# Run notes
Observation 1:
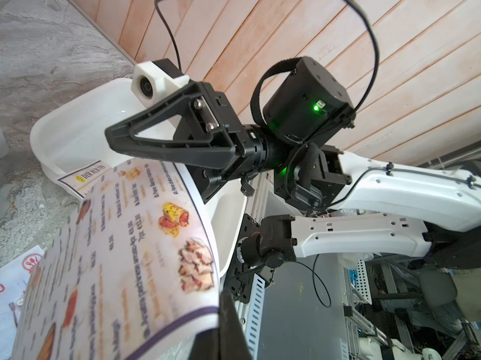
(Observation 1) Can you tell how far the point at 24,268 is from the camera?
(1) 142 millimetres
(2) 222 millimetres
2
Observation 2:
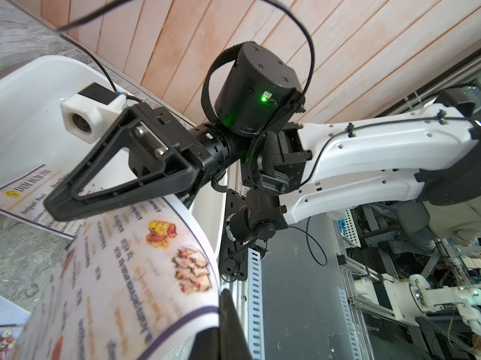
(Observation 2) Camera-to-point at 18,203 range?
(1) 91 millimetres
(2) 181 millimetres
2
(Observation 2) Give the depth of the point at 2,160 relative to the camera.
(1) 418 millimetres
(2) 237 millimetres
2
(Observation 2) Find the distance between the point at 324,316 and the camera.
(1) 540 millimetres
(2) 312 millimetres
1
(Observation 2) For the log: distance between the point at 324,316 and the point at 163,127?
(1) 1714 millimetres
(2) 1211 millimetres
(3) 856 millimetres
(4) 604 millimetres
4
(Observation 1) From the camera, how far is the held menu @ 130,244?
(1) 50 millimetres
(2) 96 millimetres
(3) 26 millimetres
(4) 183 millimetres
2
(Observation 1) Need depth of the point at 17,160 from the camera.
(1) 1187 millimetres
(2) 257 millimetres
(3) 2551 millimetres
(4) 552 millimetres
2
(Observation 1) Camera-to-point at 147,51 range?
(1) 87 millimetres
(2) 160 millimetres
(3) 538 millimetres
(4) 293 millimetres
3
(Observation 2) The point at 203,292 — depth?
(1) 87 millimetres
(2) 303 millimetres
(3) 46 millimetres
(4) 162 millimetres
1
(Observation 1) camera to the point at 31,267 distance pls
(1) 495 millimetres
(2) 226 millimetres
2
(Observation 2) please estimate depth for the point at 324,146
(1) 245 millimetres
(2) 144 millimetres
1
